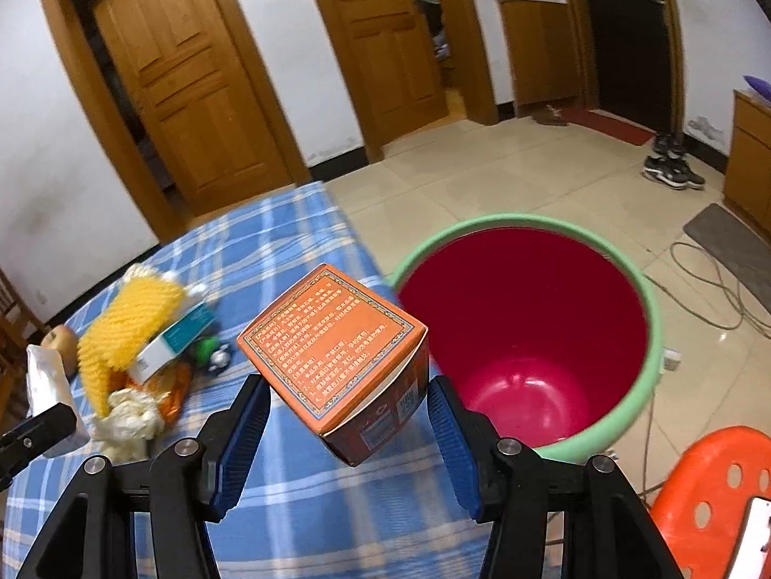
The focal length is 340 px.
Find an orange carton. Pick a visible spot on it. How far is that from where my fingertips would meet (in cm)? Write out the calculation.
Where the fingertips would meet: pixel (354, 387), depth ≈ 12.9 cm
Orange carton: pixel (345, 358), depth ≈ 9.3 cm
Ahead = object depth − fingertip depth = 9.3 − 12.9 = -3.6 cm
Right of the fingertips ≈ -0.3 cm
Down from the fingertips ≈ -1.9 cm
Total distance = √(ahead² + right² + down²) = √((-3.6)² + (-0.3)² + (-1.9)²) = 4.1 cm
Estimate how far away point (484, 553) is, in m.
0.110
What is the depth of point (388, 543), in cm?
13.2
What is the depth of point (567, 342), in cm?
34.1
